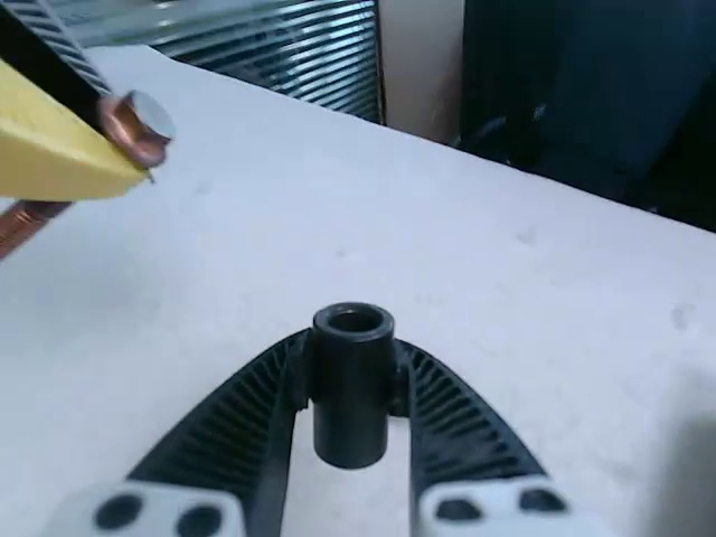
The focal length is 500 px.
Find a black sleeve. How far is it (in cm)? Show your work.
Position in the image: (352, 386)
Opposite edges: (350, 302), (350, 469)
Apparent size = 469 - 302 = 167 px
Physical size ≈ 4.2 cm
Distance = focal length * physical size / apparent size = 500 * 4.2 / 167 = 12.6 cm
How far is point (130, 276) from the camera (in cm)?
34.6
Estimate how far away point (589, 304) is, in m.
0.325
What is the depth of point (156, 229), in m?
0.393
